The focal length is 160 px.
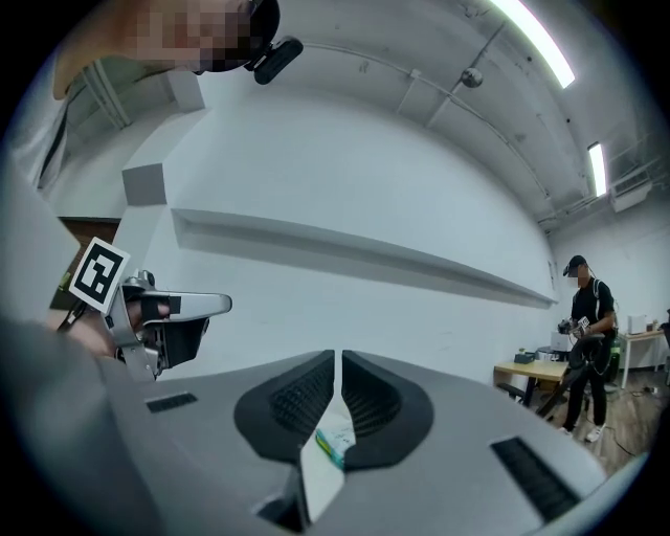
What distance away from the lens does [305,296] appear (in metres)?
0.737

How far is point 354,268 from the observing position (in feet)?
2.692

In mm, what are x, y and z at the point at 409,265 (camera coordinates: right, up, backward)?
(431, 35, -901)

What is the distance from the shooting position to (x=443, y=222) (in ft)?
2.767

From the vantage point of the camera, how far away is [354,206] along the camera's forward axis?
0.723m

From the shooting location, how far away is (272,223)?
66.0 cm

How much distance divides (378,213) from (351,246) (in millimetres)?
218

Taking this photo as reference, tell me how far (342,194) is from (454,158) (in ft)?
4.618

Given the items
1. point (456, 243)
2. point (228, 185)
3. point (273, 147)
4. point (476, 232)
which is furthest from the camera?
point (476, 232)

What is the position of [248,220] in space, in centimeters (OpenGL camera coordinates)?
(-40.3, 23.0, -64.1)

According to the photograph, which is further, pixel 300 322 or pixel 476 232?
pixel 476 232

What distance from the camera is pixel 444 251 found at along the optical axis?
78.8 centimetres

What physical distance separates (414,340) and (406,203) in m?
0.773

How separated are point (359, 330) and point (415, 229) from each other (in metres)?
0.594

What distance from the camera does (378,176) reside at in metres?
0.815

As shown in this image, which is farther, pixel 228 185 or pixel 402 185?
pixel 402 185

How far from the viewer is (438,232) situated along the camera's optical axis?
81.1cm
